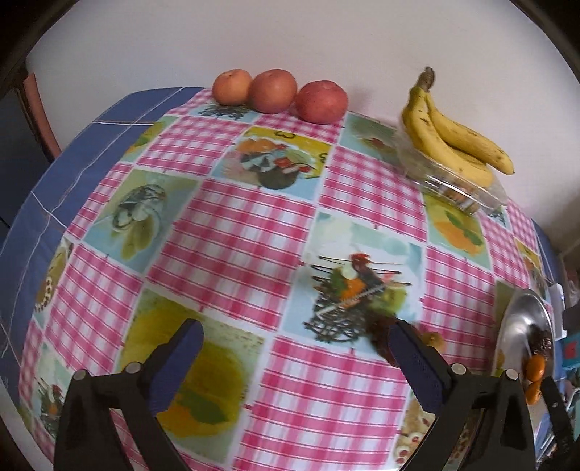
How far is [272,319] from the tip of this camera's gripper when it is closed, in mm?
43

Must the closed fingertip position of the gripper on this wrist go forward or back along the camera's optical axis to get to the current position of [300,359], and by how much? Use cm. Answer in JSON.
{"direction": "forward", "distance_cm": 2.5}

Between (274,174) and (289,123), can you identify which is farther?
(289,123)

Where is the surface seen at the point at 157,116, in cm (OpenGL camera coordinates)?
(-24.5, 24.9, -28.6)

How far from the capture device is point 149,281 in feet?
0.545

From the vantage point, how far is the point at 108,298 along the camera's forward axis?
15.3cm

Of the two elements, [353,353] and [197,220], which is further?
[197,220]

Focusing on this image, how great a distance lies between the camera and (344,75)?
28.4 centimetres

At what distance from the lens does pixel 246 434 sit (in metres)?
0.123

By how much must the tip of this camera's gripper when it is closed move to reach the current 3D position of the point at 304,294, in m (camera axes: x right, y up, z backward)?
(0.009, 0.003, -0.049)

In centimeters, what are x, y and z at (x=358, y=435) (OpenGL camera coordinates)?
(5.2, -14.4, -12.9)

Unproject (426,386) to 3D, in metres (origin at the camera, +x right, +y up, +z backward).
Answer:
(0.052, -0.051, -0.064)

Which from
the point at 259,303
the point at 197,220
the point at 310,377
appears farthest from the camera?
the point at 197,220

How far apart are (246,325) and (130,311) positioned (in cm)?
10.7

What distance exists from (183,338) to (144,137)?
1.088 feet

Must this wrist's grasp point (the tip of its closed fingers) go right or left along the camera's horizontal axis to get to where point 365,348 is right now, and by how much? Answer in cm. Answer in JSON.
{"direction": "right", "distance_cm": 5.8}

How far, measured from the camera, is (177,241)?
187 millimetres

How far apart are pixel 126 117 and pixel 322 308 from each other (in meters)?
0.503

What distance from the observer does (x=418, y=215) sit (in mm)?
227

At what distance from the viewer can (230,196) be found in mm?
213

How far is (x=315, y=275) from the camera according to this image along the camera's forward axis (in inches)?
7.37

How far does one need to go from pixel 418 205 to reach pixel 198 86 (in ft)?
1.594

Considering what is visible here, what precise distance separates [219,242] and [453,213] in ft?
0.966

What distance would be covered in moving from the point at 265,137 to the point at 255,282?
19.4 cm

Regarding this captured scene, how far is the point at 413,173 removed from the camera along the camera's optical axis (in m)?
0.243

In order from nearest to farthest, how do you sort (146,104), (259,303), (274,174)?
(259,303)
(274,174)
(146,104)

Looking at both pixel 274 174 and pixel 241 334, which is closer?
pixel 241 334
